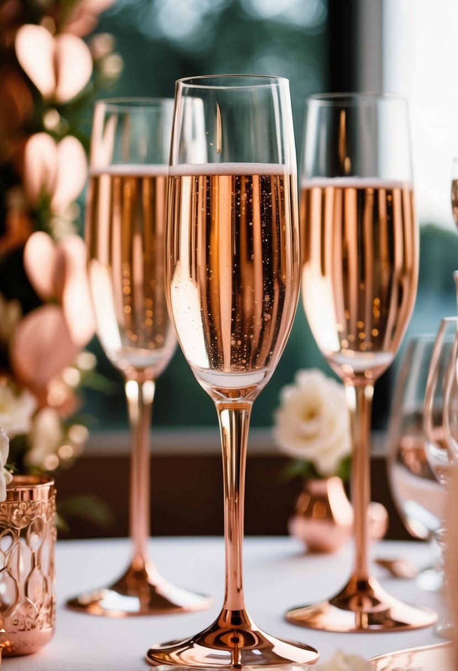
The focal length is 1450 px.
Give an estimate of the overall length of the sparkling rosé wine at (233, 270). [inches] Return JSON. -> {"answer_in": 3.6}
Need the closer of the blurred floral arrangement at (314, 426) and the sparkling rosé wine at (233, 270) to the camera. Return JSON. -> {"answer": "sparkling ros\u00e9 wine"}
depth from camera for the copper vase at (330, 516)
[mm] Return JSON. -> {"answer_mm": 831}
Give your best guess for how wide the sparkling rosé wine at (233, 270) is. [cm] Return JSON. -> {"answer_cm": 5.2}
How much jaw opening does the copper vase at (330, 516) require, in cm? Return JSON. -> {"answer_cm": 5.4}
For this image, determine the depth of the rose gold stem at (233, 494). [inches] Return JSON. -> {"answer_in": 23.4}
